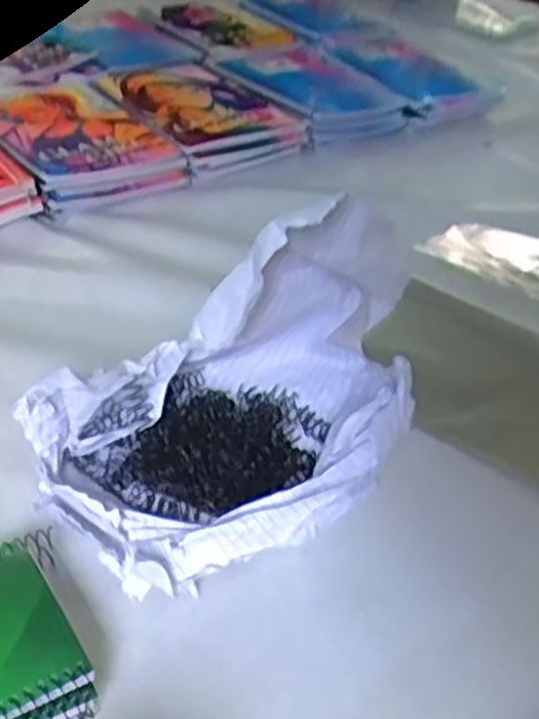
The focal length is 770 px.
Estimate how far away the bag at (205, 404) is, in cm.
45.8
